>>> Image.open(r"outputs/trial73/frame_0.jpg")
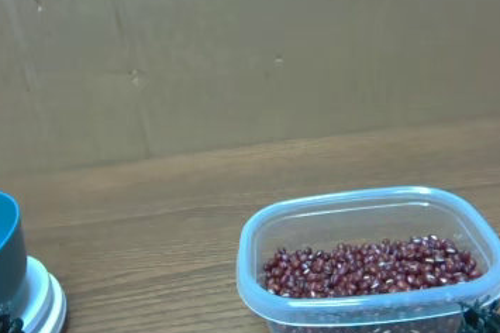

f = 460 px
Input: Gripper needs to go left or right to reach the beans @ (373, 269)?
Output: right
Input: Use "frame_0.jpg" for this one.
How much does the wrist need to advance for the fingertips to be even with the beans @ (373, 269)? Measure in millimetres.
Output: roughly 174mm
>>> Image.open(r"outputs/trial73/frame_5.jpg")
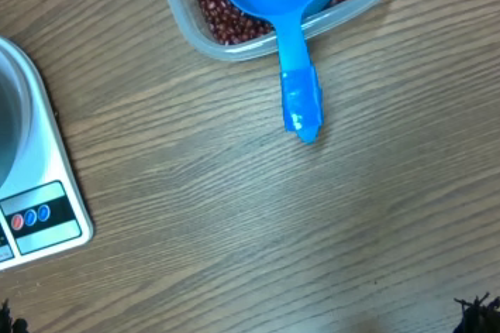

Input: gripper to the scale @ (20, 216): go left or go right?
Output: left
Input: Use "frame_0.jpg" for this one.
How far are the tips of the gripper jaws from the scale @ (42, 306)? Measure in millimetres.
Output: roughly 296mm
